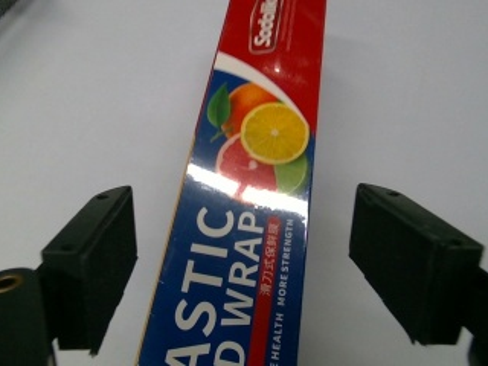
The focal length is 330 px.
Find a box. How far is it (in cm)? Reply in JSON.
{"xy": [226, 304], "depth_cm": 11.7}
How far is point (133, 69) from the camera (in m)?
0.242
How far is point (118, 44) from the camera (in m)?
0.254
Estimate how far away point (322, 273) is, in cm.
17.6
